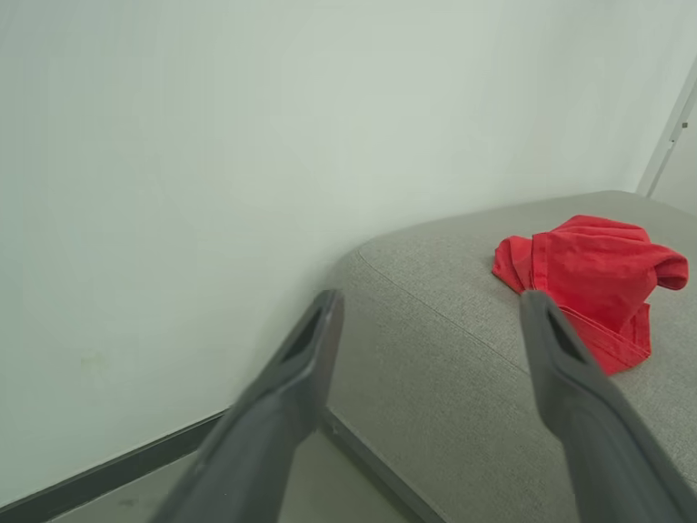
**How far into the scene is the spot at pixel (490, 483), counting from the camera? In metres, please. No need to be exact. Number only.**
0.44

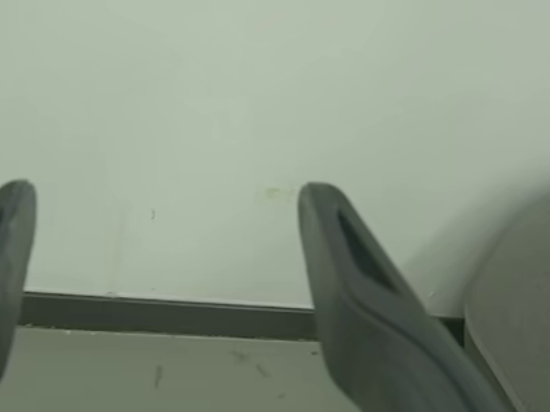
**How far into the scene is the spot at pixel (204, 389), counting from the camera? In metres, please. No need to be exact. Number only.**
0.73

